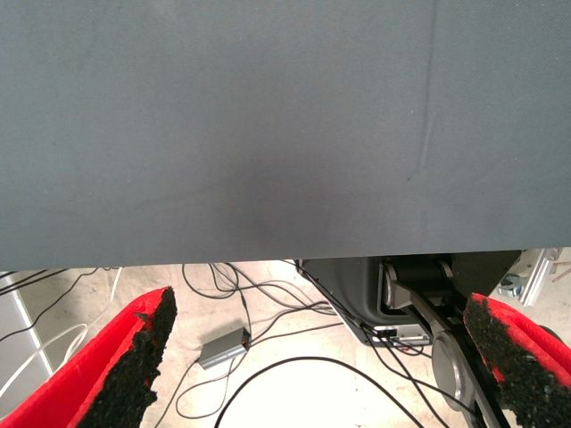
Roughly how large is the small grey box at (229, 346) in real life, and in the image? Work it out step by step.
Real size ≈ 22.9 cm
Endpoints: (199, 360), (249, 337)
Apparent size = √((249 - 199)² + (360 - 337)²) = 55 px
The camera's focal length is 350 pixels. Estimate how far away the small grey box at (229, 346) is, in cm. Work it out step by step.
Depth = focal length × real size / apparent size = 350 × 22.9 / 55 = 145.7 cm
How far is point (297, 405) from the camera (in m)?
1.683
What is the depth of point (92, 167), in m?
0.257
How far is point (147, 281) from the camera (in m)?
1.406
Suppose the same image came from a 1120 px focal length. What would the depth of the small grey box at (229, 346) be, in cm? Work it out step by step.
Depth = focal length × real size / apparent size = 1120 × 22.9 / 55 = 466.3 cm
